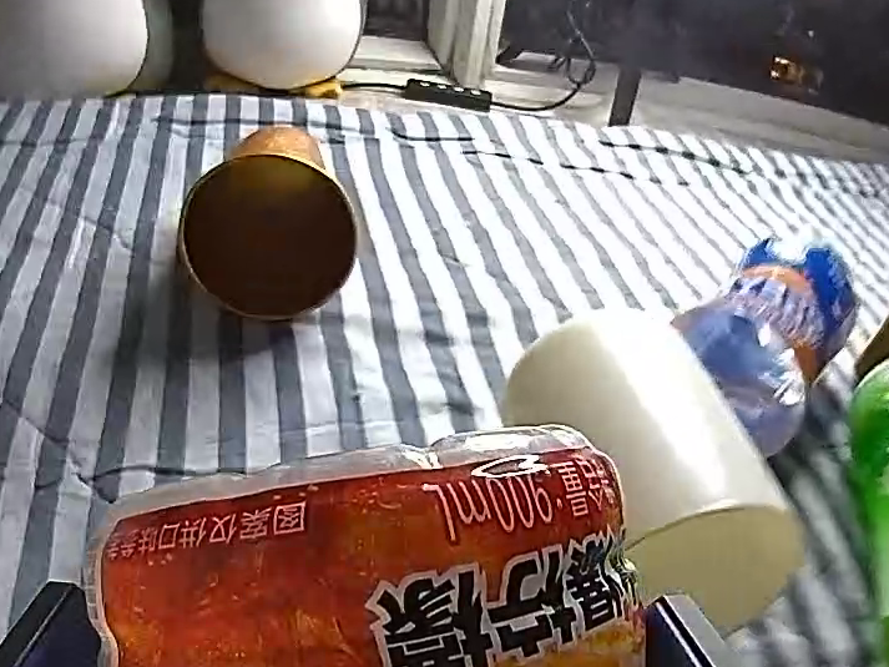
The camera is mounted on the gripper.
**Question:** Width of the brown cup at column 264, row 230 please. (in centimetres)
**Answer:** 7 centimetres.

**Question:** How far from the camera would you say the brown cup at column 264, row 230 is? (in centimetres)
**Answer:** 32 centimetres.

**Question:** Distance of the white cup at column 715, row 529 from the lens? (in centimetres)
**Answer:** 18 centimetres.

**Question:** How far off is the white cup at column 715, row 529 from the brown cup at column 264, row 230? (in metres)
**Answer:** 0.22 metres.

